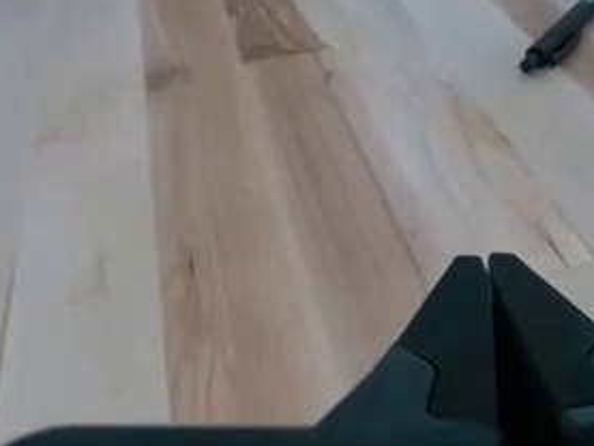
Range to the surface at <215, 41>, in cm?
34.1cm.
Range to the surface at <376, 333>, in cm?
20.2cm.
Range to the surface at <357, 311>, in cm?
20.8cm.
